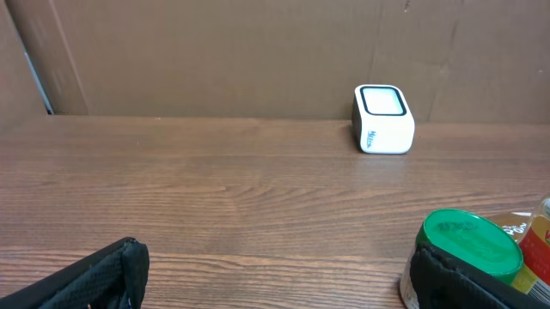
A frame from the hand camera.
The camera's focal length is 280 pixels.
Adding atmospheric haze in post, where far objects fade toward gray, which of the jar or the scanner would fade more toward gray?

The scanner.

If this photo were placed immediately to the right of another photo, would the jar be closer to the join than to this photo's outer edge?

No.

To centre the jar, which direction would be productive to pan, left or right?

Right.

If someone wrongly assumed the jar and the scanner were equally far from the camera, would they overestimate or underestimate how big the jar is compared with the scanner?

Overestimate.

